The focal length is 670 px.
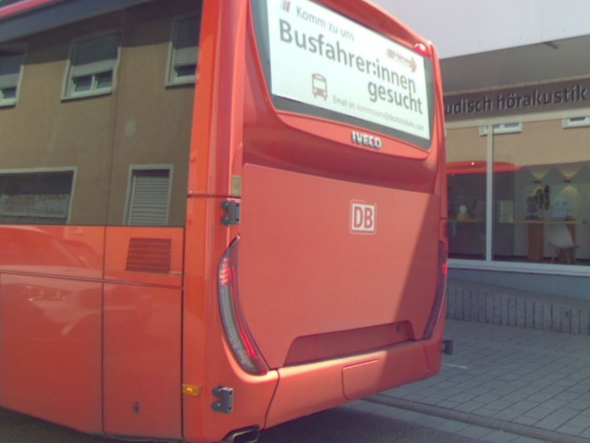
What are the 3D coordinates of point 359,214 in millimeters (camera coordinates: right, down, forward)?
(366, -37, 3762)

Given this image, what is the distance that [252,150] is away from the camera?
3.20 meters

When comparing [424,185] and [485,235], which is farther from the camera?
[485,235]

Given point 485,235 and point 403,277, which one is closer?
point 403,277

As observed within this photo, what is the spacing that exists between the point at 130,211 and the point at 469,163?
8.34 feet

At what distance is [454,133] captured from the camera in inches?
186

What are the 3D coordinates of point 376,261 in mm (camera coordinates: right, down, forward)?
(478, 227, 3898)

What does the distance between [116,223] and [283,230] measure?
1.00m

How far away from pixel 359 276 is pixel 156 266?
1.09 meters

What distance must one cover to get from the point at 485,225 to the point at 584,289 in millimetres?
5319

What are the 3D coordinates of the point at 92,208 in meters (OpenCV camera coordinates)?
(-1.11, -0.07, 3.87)

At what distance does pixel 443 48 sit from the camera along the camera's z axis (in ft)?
15.6

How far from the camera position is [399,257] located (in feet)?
13.5

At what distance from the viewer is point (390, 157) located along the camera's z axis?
406cm

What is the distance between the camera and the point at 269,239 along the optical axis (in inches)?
127

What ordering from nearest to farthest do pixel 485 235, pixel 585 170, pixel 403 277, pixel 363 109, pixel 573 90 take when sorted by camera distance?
pixel 363 109
pixel 403 277
pixel 485 235
pixel 573 90
pixel 585 170

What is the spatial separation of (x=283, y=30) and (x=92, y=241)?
155 centimetres

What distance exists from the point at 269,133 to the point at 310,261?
2.20 feet

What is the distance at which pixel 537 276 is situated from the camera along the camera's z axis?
9839mm

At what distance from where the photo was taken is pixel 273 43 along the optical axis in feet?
10.7

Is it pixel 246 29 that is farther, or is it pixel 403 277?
pixel 403 277

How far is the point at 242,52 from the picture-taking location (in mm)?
3220

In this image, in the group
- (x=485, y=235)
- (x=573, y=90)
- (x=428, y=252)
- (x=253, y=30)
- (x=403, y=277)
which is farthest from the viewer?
(x=573, y=90)
